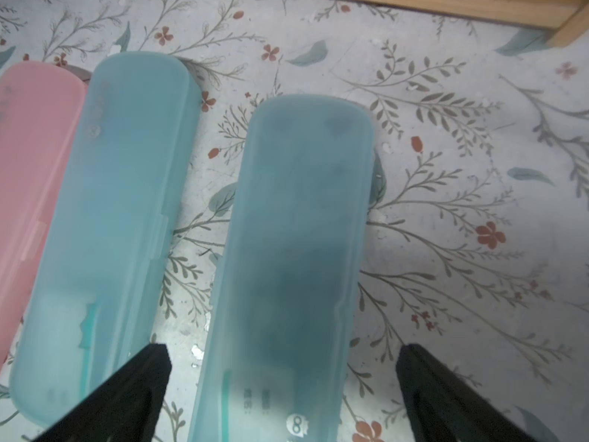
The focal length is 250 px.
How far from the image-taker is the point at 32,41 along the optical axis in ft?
0.650

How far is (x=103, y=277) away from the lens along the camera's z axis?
0.476 ft

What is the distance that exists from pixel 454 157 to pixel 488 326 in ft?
0.299

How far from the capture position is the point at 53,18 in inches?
7.84

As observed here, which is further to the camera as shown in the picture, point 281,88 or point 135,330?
point 281,88

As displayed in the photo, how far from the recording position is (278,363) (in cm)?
13.4

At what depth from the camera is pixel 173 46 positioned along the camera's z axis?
18.5 centimetres

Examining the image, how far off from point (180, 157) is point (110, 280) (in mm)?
82

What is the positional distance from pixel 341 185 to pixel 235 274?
81 millimetres

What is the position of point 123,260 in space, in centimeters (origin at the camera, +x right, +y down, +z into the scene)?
(-10.3, 2.2, 14.6)

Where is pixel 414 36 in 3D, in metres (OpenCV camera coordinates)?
(0.079, -0.114, 0.169)

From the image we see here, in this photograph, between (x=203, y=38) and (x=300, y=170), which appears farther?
(x=203, y=38)

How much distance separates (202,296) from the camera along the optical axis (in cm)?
15.9

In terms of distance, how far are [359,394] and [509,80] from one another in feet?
0.646

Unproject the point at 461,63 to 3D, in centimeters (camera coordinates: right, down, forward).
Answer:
(10.6, -9.3, 16.3)

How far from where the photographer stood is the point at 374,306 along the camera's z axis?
5.86 inches

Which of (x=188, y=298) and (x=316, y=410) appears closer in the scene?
(x=316, y=410)

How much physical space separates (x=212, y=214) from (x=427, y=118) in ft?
0.489

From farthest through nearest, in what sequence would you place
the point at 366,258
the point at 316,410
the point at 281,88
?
the point at 281,88 → the point at 366,258 → the point at 316,410

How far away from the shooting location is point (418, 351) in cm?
9.4

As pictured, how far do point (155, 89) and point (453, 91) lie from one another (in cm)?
19.1

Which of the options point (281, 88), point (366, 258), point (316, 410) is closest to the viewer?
point (316, 410)

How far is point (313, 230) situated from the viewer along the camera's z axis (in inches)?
6.06
